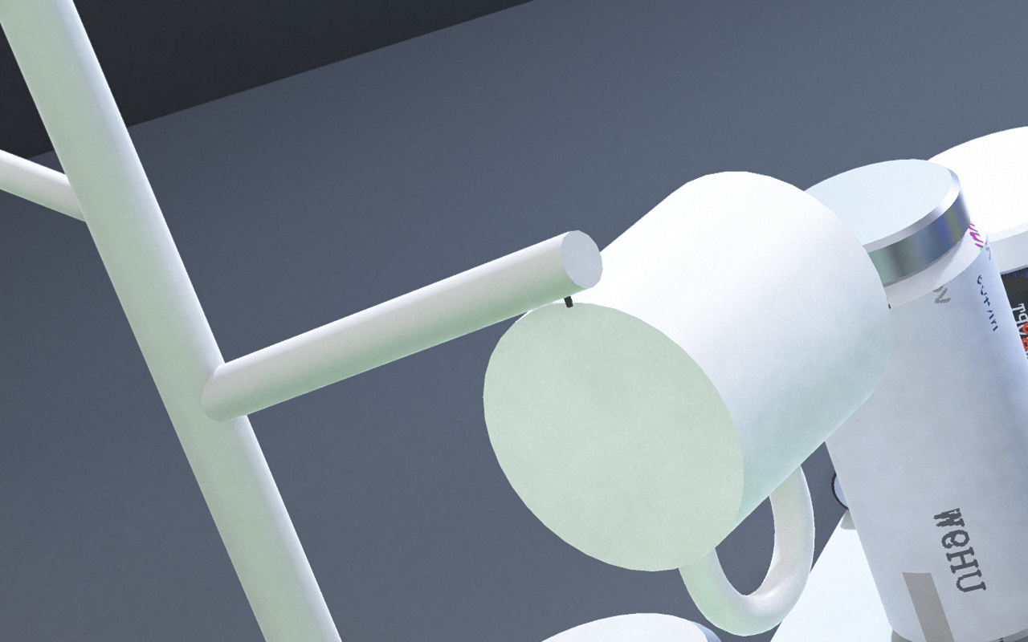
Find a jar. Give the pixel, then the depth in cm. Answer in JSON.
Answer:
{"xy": [937, 413], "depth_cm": 115.2}

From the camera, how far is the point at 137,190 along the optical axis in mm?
953

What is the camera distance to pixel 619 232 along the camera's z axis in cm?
158.4

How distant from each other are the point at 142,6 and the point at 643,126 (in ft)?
1.050

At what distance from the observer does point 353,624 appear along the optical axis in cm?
135.4

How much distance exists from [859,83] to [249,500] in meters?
0.702

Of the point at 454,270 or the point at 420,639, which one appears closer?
the point at 420,639

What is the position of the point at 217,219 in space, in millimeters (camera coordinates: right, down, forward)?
(-134, -46, 1755)

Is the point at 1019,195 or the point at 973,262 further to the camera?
the point at 1019,195

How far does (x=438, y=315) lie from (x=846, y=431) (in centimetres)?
27.9

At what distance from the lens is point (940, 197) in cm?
114.5

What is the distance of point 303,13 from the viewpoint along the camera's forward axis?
188.1cm

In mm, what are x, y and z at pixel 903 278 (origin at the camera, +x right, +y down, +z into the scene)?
(114, -13, 1138)

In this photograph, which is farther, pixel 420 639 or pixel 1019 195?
pixel 420 639

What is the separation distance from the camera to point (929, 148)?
1.551m

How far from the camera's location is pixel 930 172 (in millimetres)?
1164

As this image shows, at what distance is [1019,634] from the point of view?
1.186 meters

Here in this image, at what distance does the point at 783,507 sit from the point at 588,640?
24.7 centimetres
